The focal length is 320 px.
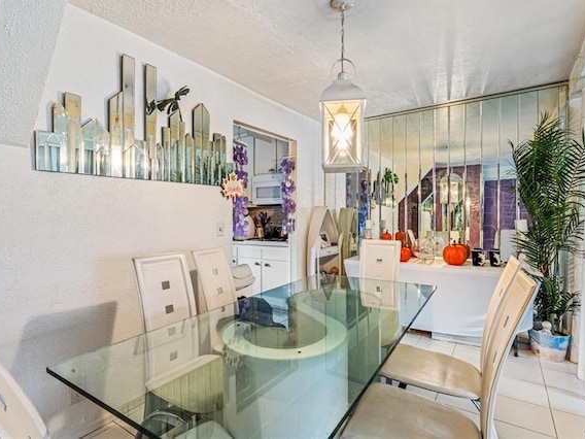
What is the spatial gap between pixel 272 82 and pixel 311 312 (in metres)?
2.19

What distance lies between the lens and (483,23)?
2090 mm

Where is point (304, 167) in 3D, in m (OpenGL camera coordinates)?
(0.16, 0.68, -4.15)

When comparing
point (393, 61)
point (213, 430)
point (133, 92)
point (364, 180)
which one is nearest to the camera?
point (213, 430)

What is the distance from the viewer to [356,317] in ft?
6.42

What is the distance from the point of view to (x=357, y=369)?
1.32 m

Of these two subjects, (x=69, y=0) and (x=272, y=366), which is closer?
(x=272, y=366)

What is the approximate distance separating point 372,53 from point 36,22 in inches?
83.6

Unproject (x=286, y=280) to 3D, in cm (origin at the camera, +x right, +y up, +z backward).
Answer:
(-7, -76, -396)

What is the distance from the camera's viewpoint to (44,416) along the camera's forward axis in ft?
6.01

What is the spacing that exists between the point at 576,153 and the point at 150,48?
347cm

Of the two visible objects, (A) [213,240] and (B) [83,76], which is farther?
(A) [213,240]

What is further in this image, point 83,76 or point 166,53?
point 166,53

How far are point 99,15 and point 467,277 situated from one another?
3.58 meters

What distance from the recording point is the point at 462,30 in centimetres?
217

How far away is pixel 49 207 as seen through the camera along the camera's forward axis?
186 cm

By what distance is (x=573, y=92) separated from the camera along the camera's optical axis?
2800mm

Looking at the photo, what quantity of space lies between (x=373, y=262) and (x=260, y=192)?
2346 mm

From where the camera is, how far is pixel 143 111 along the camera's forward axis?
2324mm

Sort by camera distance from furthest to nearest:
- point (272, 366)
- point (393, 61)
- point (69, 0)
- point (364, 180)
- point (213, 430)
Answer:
1. point (364, 180)
2. point (393, 61)
3. point (69, 0)
4. point (272, 366)
5. point (213, 430)

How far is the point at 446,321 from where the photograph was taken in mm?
3142

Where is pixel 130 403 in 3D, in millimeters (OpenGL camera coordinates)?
(-558, -635, -1115)

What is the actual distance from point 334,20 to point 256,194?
9.77ft
